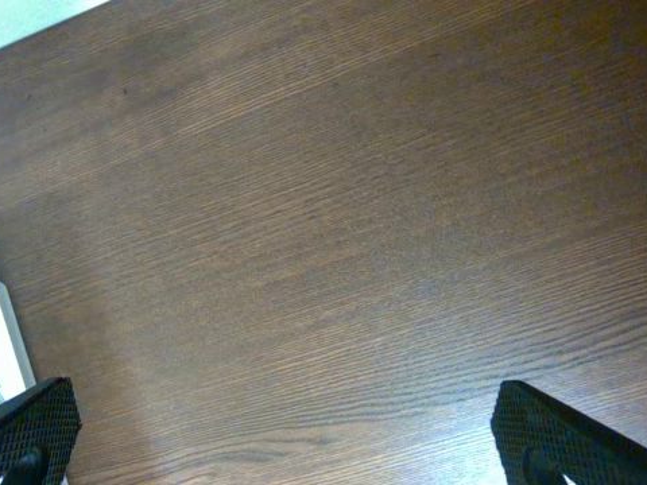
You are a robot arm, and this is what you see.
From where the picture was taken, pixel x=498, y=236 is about 35 cm away.
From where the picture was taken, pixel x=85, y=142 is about 37 cm away.
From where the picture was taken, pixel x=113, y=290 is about 36 cm away.
